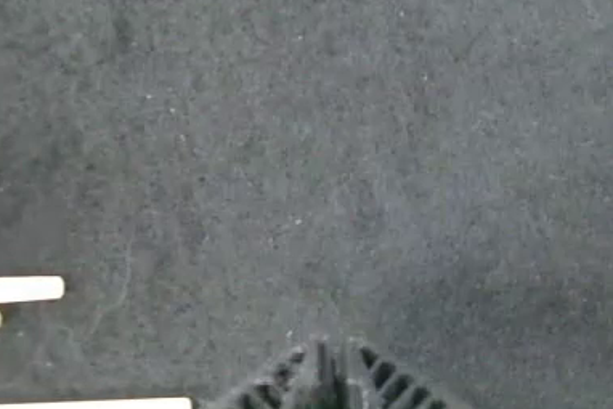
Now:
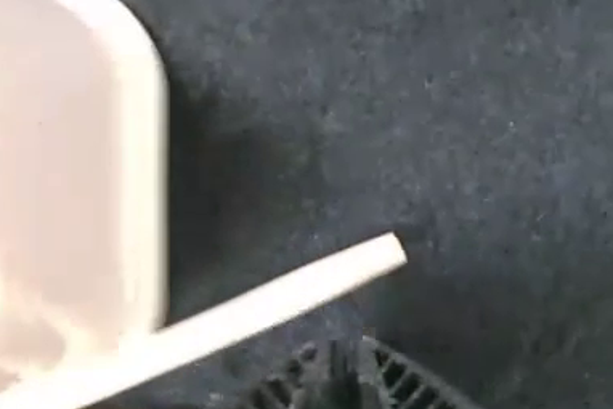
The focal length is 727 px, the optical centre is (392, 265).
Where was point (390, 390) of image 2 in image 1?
on the gripper
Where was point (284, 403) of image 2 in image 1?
on the gripper
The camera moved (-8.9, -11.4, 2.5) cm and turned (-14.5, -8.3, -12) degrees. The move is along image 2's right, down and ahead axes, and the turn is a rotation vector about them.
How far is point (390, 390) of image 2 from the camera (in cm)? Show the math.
In image 1: it moves with the camera, so can't triangulate
Depth ≈ 11.5 cm
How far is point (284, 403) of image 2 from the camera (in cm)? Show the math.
In image 1: it moves with the camera, so can't triangulate
Depth ≈ 11.3 cm
